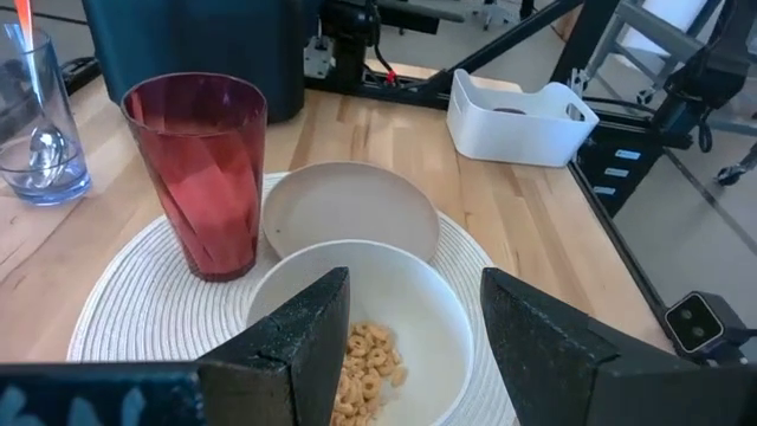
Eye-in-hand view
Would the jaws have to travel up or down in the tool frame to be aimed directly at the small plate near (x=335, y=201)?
Down

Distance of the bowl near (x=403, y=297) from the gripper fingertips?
19.7cm

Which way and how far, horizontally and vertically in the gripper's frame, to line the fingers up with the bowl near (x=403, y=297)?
0.6cm right, 10.7cm down

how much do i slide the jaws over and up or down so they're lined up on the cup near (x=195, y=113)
15.5cm left, 3.0cm up

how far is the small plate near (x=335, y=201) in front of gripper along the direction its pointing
32.3cm

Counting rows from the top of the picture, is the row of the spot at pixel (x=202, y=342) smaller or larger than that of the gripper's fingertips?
Larger

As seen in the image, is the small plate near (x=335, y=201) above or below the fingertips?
Above

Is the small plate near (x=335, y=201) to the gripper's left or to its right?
Left

